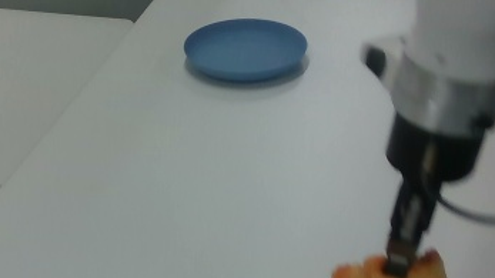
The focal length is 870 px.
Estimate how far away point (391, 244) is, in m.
0.761
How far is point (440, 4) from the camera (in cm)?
63.3
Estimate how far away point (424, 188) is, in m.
0.729
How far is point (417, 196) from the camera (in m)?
0.735
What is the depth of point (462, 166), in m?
0.715
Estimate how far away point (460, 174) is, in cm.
72.0
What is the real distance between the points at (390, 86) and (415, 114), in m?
0.040
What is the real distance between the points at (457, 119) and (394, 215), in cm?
13.0
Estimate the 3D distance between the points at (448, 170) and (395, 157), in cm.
4.4
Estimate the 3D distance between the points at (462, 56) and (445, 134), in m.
0.076
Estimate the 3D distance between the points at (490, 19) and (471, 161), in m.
0.139
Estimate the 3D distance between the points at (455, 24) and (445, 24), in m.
0.008
